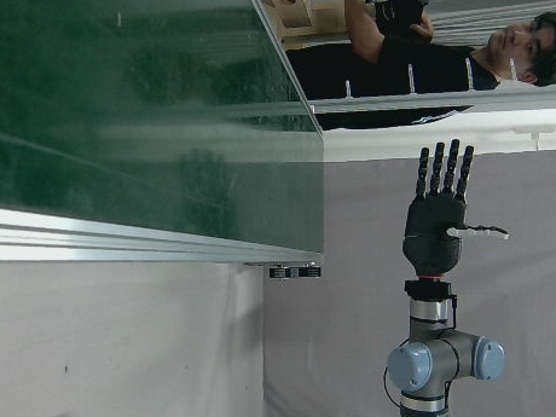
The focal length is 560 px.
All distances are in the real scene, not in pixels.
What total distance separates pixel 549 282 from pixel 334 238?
0.547 metres

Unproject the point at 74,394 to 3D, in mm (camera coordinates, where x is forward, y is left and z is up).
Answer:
(602, 222, -203)

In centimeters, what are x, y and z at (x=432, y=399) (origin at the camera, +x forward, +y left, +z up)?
(97.3, -26.7, -33.2)

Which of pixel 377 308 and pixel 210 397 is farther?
pixel 377 308

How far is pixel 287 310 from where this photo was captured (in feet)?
5.055

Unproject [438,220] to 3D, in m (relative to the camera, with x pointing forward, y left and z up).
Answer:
(1.073, -0.306, -0.023)

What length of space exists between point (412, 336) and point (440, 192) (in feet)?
0.933

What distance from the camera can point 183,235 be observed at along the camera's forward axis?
1.187ft

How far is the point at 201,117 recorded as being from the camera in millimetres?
400

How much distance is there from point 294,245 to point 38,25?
641 mm

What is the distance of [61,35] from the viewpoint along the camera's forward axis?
22.1 cm

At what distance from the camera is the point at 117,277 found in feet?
2.315

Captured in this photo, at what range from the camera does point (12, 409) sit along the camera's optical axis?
0.502 meters

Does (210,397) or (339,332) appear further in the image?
(339,332)

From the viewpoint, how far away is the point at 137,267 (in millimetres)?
762

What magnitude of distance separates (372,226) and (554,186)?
1.511 feet

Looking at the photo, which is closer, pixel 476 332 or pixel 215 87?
pixel 215 87

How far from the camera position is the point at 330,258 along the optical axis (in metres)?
1.521

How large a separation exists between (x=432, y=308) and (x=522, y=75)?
943 millimetres

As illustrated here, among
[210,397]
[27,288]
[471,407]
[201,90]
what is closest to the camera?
[201,90]

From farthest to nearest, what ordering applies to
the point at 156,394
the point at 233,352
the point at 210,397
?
the point at 233,352 → the point at 210,397 → the point at 156,394

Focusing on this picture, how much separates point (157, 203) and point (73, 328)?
0.350 metres

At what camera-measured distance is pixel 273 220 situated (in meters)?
0.678
